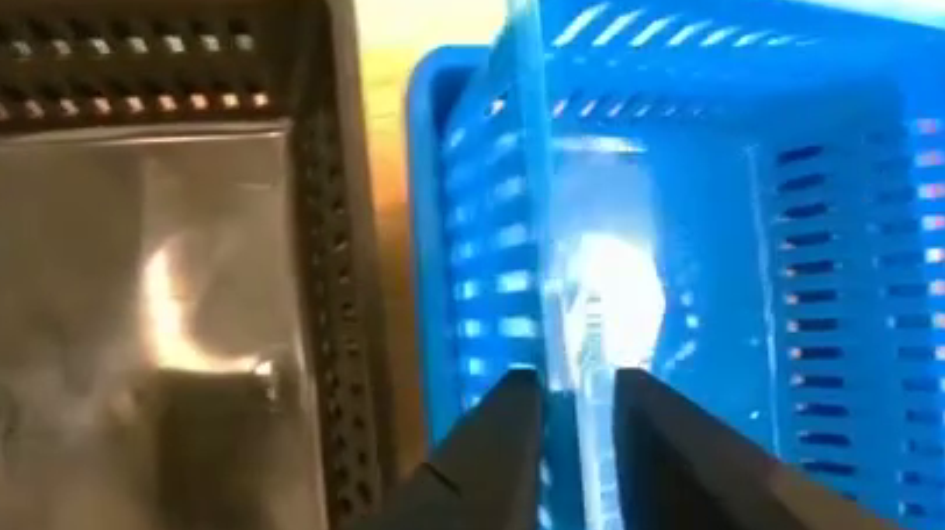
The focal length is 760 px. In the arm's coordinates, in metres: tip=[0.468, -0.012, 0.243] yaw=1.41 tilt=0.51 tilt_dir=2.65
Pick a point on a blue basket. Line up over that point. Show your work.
Blue basket: pixel (704, 184)
Spot straight below the gripper: (596, 412)
Offset right in the picture ≈ 0.057 m
Offset up in the picture ≈ 0.058 m
Picture right, in the arm's axes = (cos(yaw), sin(yaw)) = (cos(1.41), sin(1.41)) = (0.160, 0.987)
Picture up, in the arm's axes = (-sin(yaw), cos(yaw)) = (-0.987, 0.160)
Move = offset right * picture right + offset up * picture up = 0.057 * (0.160, 0.987) + 0.058 * (-0.987, 0.160) = (-0.048, 0.066) m
Goal = tip + move = (0.468, -0.012) + (-0.048, 0.066) = (0.420, 0.054) m
Length of the move = sqrt((-0.048)^2 + 0.066^2) = 0.082 m
Lined up before the move (within 0.02 m)? 0.082 >= 0.02, so no
